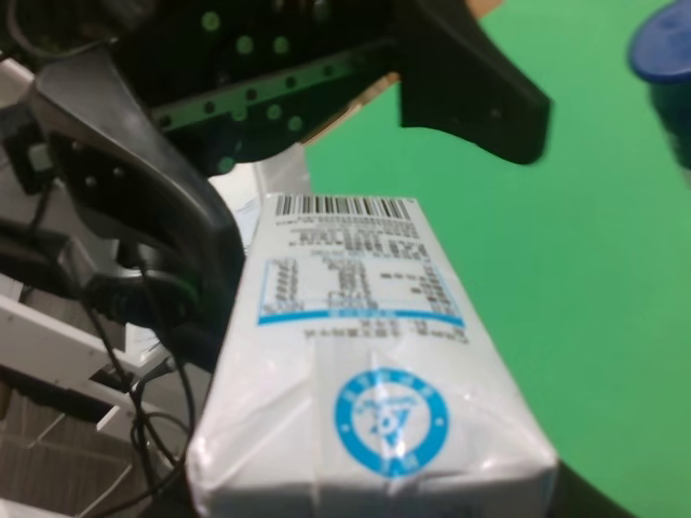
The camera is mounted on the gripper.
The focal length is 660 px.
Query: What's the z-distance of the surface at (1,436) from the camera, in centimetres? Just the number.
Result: 178.3
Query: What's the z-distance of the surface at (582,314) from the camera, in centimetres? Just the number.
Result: 42.3
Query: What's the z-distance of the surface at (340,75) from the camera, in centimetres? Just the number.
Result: 20.4
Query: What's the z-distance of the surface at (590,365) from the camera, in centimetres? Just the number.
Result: 40.5
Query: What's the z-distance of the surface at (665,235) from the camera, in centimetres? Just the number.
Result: 41.7
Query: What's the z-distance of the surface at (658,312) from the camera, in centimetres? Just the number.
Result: 39.8
